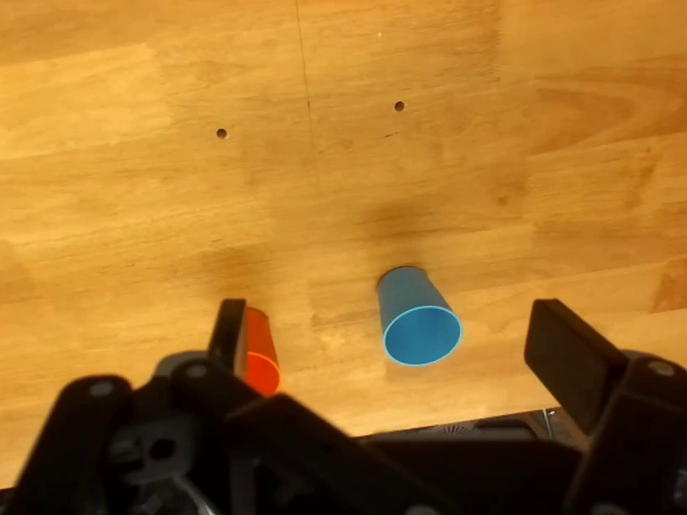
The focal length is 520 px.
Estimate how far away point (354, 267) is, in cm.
56.2
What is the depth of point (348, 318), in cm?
60.3
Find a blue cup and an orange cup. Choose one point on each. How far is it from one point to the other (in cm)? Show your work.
Blue cup: at (421, 324), depth ≈ 56.6 cm
Orange cup: at (262, 369), depth ≈ 56.6 cm
Difference across the image ≈ 17.8 cm
Depth difference = 56.6 − 56.6 = 0.0 cm
Straight-line distance = √(difference across the image² + depth difference²) = √(17.8² + 0.0²) = 17.8 cm
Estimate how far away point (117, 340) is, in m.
0.599
